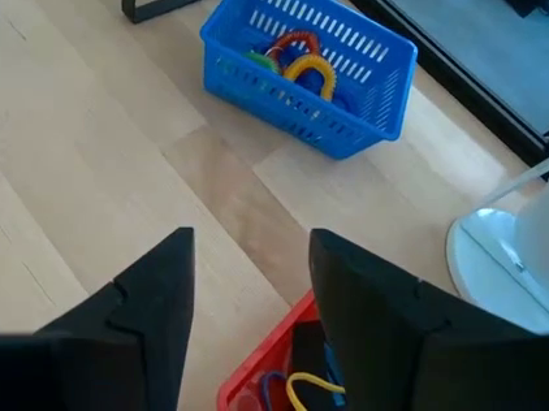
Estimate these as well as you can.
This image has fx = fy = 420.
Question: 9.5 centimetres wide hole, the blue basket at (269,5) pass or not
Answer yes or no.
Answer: No.

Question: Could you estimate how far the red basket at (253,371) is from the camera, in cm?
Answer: 20.5 centimetres.

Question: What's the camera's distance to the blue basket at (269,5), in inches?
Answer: 14.1 inches.

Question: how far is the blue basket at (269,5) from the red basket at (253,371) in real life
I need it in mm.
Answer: 287 millimetres.

